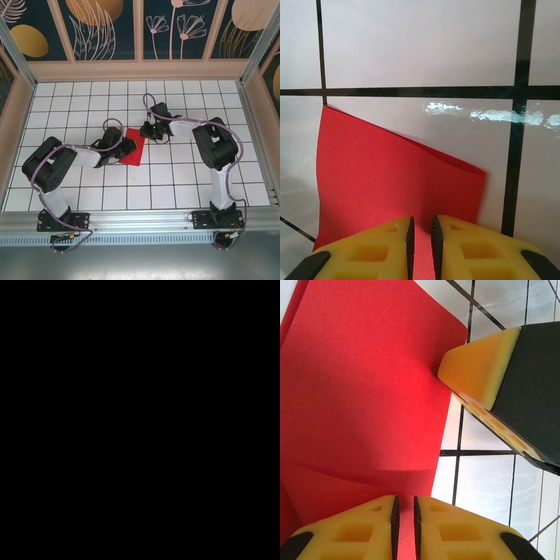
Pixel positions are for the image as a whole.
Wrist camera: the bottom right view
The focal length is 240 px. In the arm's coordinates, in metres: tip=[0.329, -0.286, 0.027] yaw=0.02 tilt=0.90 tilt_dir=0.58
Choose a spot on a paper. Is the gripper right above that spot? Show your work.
Paper: pixel (356, 393)
Spot straight below the gripper: (381, 497)
Gap right in the picture ≈ -0.011 m
Gap up in the picture ≈ 0.044 m
Picture right, in the arm's axes = (cos(yaw), sin(yaw)) = (cos(0.02), sin(0.02)) = (1.000, 0.020)
Picture up, in the arm's axes = (-sin(yaw), cos(yaw)) = (-0.020, 1.000)
Move = gap right × picture right + gap up × picture up = -0.011 × (1.000, 0.020) + 0.044 × (-0.020, 1.000) = (-0.012, 0.044) m
Target = tip + move = (0.329, -0.286) + (-0.012, 0.044) = (0.317, -0.242) m
Length of the move = √((-0.012)² + 0.044²) = 0.046 m
Lined up (within 0.02 m)? 0.046 ≥ 0.02, so no
